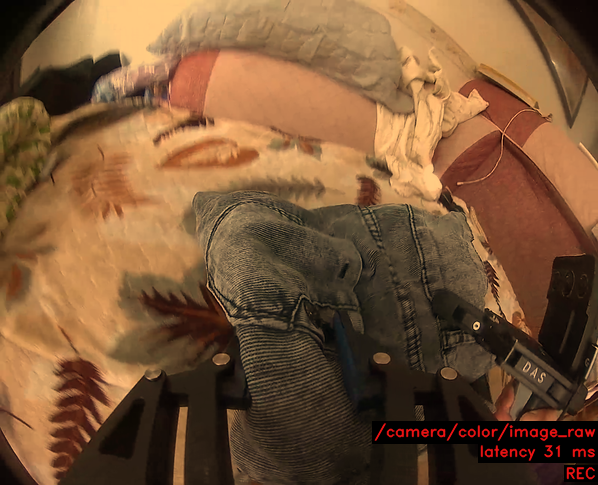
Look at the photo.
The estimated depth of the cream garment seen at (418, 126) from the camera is four hundred eighty-two millimetres.
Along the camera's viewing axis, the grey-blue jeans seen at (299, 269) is one hundred thirty-seven millimetres out.
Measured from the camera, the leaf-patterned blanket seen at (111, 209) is two hundred six millimetres away.
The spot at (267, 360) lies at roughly eighty-five millimetres from the camera.
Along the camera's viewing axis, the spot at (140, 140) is two hundred ninety-eight millimetres out.
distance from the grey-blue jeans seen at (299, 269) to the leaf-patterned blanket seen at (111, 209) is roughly two hundred forty-six millimetres
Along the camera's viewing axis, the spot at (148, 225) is two hundred sixteen millimetres out.
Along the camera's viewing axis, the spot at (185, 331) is one hundred seventy-one millimetres out.
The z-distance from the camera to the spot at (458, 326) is one hundred thirty-two millimetres.
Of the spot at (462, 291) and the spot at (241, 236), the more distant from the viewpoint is the spot at (462, 291).
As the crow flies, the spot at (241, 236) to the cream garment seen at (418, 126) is six hundred six millimetres.
